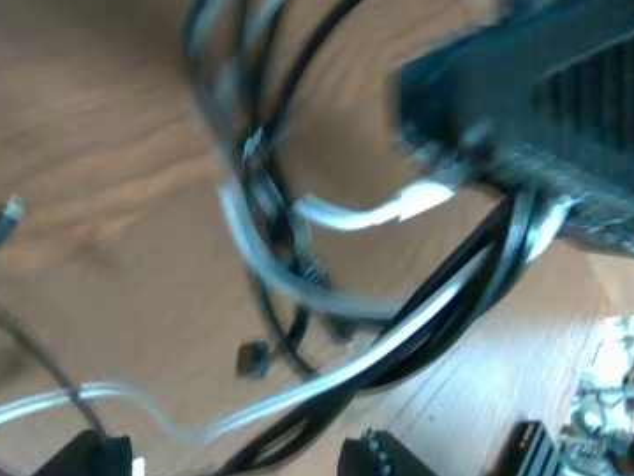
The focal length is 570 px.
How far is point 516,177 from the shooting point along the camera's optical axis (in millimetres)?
107

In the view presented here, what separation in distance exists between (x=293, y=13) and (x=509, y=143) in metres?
0.48

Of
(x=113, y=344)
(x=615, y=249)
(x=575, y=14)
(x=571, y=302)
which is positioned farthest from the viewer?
(x=571, y=302)

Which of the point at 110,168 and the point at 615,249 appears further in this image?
the point at 110,168

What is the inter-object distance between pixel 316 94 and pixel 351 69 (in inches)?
2.90

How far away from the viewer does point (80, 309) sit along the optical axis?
12.47 inches

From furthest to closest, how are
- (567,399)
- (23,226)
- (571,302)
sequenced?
1. (571,302)
2. (567,399)
3. (23,226)

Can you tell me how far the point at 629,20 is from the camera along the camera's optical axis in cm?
10.8

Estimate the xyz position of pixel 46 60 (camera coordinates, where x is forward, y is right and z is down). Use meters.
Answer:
(0.343, -0.169, -0.111)

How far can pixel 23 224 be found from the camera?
30.5 centimetres

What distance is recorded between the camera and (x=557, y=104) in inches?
4.08

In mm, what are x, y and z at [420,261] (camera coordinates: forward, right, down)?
(585, 99, 24)

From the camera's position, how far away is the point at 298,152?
1.625 feet

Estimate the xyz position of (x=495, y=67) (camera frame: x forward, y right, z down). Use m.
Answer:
(0.099, 0.029, -0.028)

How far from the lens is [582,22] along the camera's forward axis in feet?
0.34

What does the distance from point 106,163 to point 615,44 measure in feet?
1.02

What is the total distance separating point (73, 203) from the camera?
13.04 inches

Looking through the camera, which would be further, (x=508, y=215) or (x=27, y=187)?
(x=27, y=187)

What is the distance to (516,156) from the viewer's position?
101 millimetres

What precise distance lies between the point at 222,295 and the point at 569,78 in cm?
31.8

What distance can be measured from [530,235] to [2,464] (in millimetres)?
273

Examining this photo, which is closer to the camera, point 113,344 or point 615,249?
point 615,249

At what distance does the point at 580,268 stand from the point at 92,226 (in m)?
0.75
